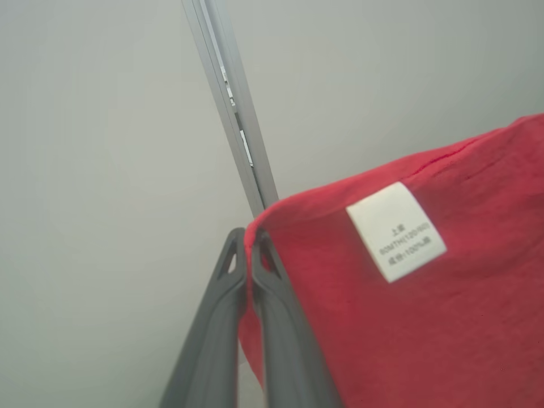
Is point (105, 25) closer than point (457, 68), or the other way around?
point (105, 25)

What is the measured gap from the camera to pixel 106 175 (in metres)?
0.496

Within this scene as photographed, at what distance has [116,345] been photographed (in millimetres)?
577

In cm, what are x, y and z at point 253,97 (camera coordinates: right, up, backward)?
(-3.5, 19.9, -52.6)

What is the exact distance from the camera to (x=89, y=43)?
417 millimetres

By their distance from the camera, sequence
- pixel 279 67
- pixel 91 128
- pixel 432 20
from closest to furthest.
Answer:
pixel 91 128
pixel 279 67
pixel 432 20

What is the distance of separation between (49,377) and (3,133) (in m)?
0.503

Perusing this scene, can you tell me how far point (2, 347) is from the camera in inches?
18.96

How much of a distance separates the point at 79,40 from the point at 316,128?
0.433 metres

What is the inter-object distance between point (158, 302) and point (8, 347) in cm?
29.9

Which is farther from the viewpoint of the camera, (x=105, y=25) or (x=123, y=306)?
(x=123, y=306)

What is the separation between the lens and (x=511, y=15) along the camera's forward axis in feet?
2.080

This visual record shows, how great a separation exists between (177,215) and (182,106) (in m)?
0.213

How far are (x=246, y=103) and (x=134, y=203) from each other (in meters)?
0.288

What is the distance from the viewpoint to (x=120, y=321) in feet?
1.864

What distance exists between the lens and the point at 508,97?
709mm

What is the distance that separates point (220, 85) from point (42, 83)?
28.5cm

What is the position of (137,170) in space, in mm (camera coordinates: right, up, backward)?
(-254, 64, -515)

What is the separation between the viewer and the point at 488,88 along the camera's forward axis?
26.97 inches

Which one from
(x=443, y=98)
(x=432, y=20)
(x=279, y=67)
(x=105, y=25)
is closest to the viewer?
(x=105, y=25)

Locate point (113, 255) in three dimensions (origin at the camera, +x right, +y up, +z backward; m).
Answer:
(-0.317, -0.104, -0.533)

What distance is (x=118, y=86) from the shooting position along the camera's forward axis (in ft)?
1.497

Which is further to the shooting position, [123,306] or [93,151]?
[123,306]
